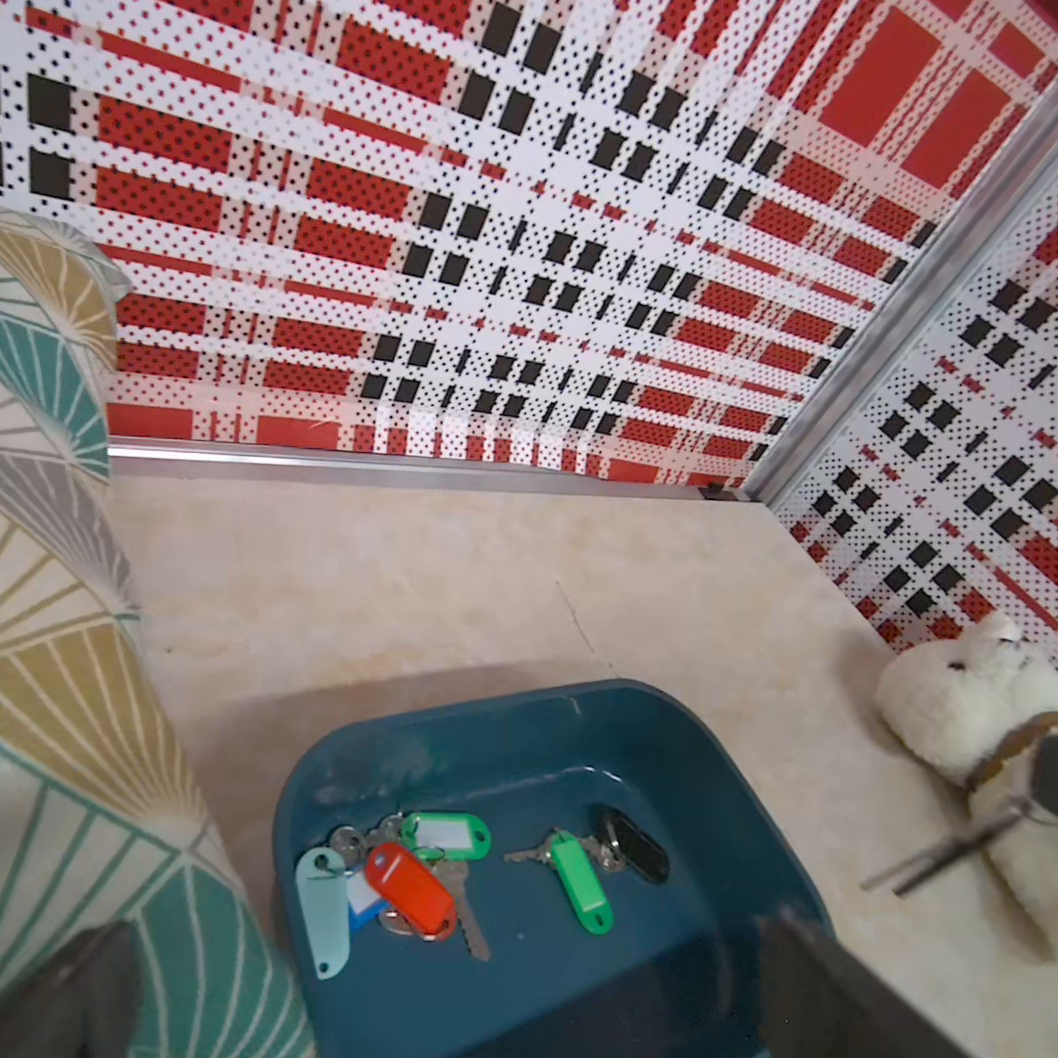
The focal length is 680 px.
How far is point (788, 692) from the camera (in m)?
0.544
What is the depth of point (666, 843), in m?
0.389
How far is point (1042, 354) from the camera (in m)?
0.605
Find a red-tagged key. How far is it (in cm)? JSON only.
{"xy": [404, 879], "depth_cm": 31.1}
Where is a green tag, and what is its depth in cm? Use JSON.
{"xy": [570, 858], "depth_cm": 35.5}
